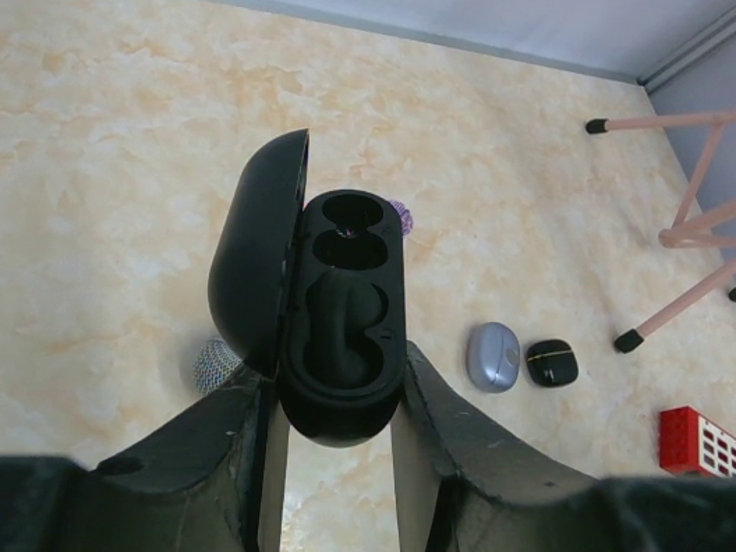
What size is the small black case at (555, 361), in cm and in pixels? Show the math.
Real size ≈ 4.5 cm
Endpoints: (529, 371), (573, 356)
Size in the image = √((573 − 529)² + (371 − 356)²) = 46 px
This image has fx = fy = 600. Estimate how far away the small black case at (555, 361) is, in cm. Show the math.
Depth = focal length × real size / size in the image = 600 × 4.5 / 46 = 58.7 cm
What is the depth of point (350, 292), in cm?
11.8
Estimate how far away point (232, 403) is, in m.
0.099
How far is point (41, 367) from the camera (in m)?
0.367
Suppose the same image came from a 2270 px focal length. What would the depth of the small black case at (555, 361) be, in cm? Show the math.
Depth = focal length × real size / size in the image = 2270 × 4.5 / 46 = 222.1 cm
